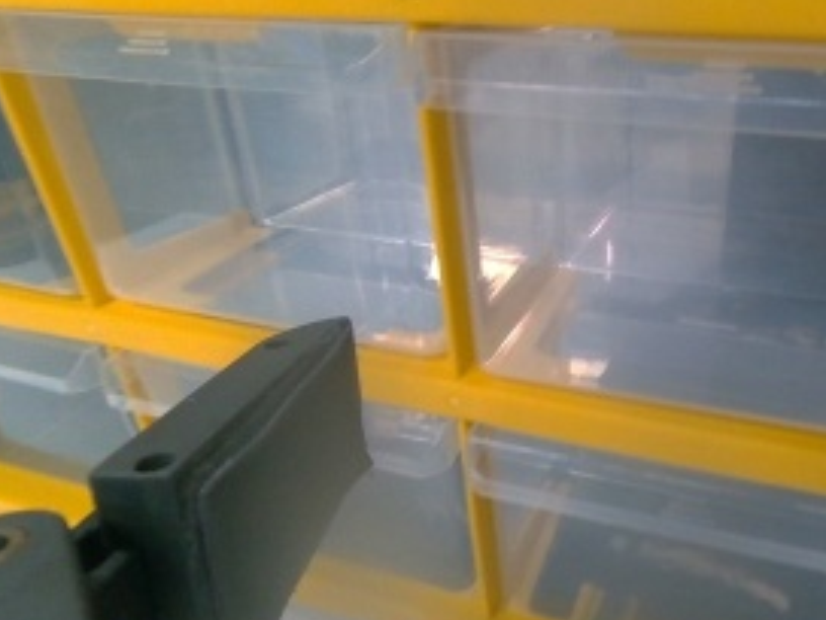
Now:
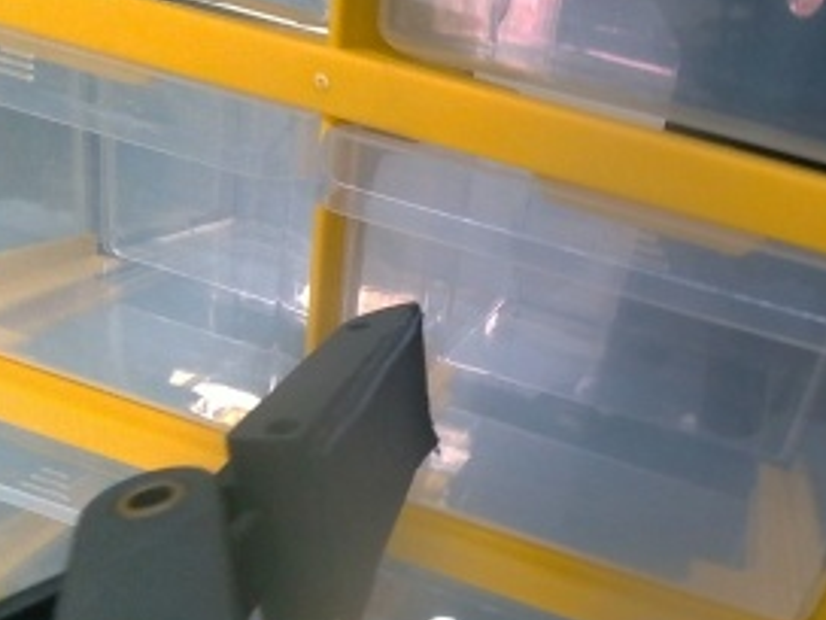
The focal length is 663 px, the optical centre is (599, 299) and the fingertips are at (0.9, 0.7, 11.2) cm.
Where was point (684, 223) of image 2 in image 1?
[768, 46]
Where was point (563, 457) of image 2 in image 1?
[697, 340]
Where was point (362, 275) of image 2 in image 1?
[474, 172]
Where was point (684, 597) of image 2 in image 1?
out of view
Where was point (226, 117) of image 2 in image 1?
[325, 47]
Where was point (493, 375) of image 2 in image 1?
[616, 273]
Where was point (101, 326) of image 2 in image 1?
[267, 284]
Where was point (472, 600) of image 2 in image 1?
[632, 469]
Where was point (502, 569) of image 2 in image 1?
[656, 437]
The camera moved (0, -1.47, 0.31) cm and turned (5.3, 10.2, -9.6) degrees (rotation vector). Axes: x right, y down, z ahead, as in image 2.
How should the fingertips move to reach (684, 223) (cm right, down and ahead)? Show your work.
Match in image 1: (768, 46)
Lens distortion: small
With the camera's turn undone = (768, 46) rotated by (-5.3, -10.2, 9.6) degrees = (676, 141)
Shift in y = 141 − 223 = -82 px
Pixels from centre = 141 − 299 = -158 px
Depth = (focal length × move down − pixels from centre × move ahead) ÷ shift = (663 × (-1.47) − (-158) × 0.31) ÷ (-82) = (-974.61 − (-48.98)) ÷ (-82) = -925.63 ÷ (-82) = 11.3 cm
Right of the camera = (x − centre x) × depth ÷ focal length = (684 − 599) × 11.3 ÷ 663 = 1.4 cm
Down from the camera = (y − centre y) × depth ÷ focal length = (223 − 299) × 11.3 ÷ 663 = -1.3 cm
From the fingertips = (right, down, depth) − fingertips = (1.4, -1.3, 11.3) − (0.9, 0.7, 11.2) = (0.5, -2.0, 0.1) cm
Between the fingers? no
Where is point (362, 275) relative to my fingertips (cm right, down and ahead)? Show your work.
Match in image 1: (474, 172)
Lens distortion: small
With the camera's turn undone = (474, 172) rotated by (-5.3, -10.2, 9.6) degrees = (369, 200)
Shift in y = 200 − 275 = -75 px
Pixels from centre = 200 − 299 = -99 px
Depth = (focal length × move down − pixels from centre × move ahead) ÷ shift = (663 × (-1.47) − (-99) × 0.31) ÷ (-75) = (-974.61 − (-30.69)) ÷ (-75) = -943.92 ÷ (-75) = 12.6 cm
Right of the camera = (x − centre x) × depth ÷ focal length = (362 − 599) × 12.6 ÷ 663 = -4.5 cm
Down from the camera = (y − centre y) × depth ÷ focal length = (275 − 299) × 12.6 ÷ 663 = -0.5 cm
From the fingertips = (right, down, depth) − fingertips = (-4.5, -0.5, 12.6) − (0.9, 0.7, 11.2) = (-5.4, -1.2, 1.4) cm
Between the fingers? no
